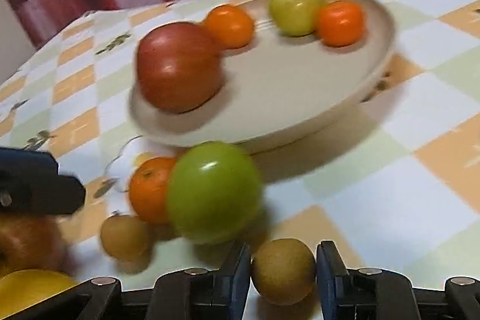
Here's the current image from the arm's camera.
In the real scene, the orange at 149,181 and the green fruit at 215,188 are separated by 5 cm, point to point.
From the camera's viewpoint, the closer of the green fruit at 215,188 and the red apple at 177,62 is the green fruit.
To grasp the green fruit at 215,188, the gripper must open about 4 cm.
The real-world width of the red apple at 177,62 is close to 6 cm.
